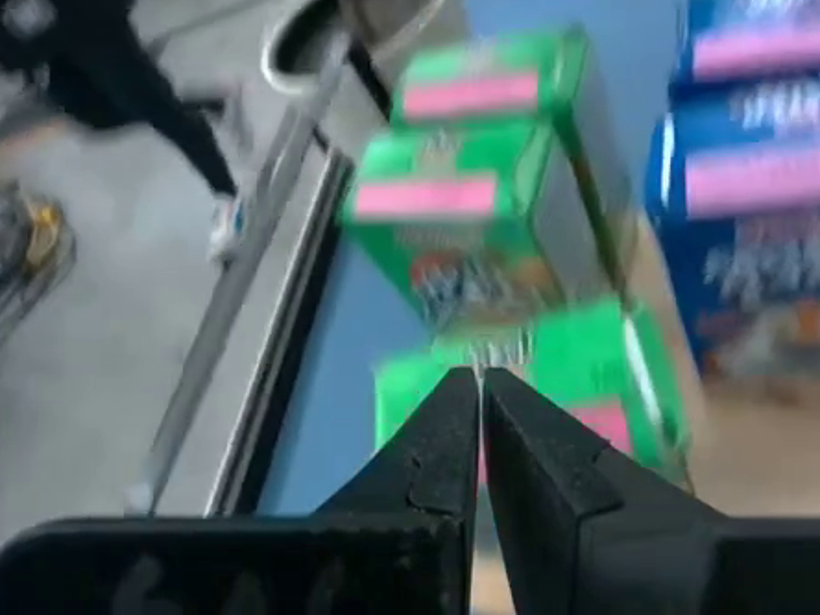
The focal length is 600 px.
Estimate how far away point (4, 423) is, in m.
2.031
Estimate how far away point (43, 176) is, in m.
3.020
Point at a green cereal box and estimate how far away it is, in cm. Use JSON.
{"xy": [462, 211], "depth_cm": 18.7}
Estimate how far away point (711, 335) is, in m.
0.197
